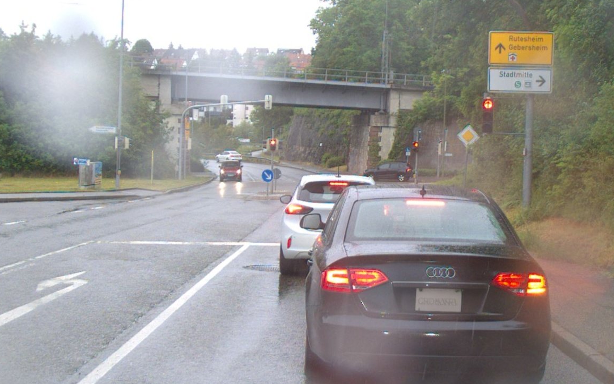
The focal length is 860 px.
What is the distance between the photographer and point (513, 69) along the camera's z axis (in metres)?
20.9

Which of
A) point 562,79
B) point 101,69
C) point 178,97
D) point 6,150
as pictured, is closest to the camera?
point 562,79

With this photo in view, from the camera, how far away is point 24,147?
60.2 m

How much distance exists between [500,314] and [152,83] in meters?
73.1

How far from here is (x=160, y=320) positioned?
28.5 ft

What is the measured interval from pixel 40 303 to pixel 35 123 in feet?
177

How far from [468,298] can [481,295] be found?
0.08 meters

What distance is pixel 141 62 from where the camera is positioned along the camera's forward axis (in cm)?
7587

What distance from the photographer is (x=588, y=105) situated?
18.9 metres

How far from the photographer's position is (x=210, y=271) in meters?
12.8

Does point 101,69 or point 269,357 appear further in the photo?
point 101,69

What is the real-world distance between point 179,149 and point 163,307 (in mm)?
68783

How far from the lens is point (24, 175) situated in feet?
199

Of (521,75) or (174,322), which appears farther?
(521,75)

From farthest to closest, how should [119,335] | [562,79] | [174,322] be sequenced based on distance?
1. [562,79]
2. [174,322]
3. [119,335]

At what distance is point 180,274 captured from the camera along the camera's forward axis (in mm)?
12357

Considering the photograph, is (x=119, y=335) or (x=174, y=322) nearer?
(x=119, y=335)

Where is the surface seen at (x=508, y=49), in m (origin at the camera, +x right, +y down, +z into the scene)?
(4.99, -3.36, 20.91)

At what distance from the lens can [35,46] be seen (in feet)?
229

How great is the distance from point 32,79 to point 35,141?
8.72m

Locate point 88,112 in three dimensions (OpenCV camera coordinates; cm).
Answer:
(-1618, -565, 6486)

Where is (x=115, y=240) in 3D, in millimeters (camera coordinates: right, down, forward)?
(-4013, 965, 18357)

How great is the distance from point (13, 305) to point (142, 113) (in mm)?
57733
